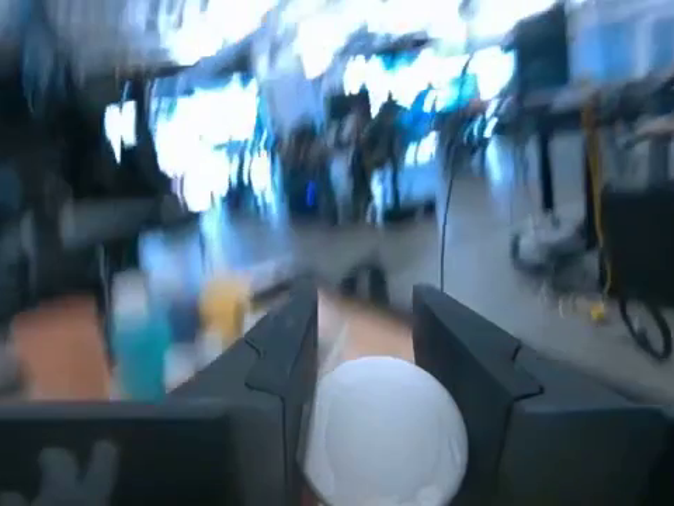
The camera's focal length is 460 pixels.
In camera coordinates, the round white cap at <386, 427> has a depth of 7.0 cm.
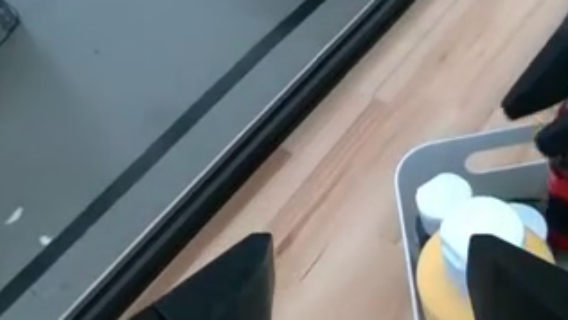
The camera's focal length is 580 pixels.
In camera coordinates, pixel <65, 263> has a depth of 160.2 cm.
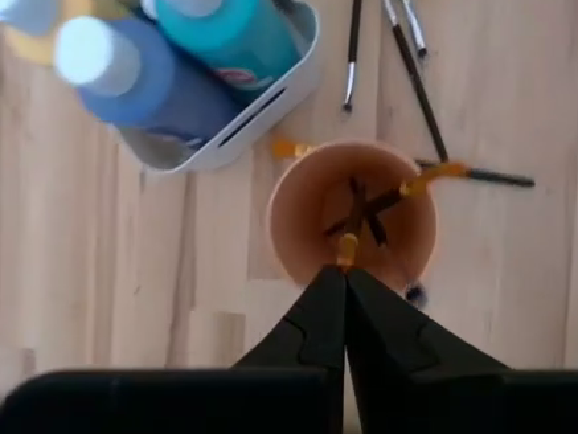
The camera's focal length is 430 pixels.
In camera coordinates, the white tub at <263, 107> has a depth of 26.6 cm.
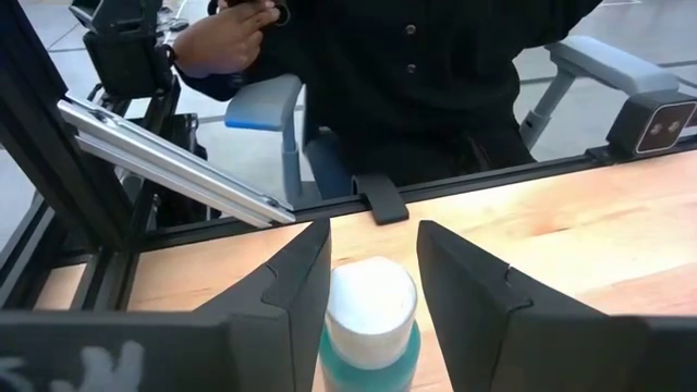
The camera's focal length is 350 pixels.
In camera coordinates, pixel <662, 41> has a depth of 284.2 cm.
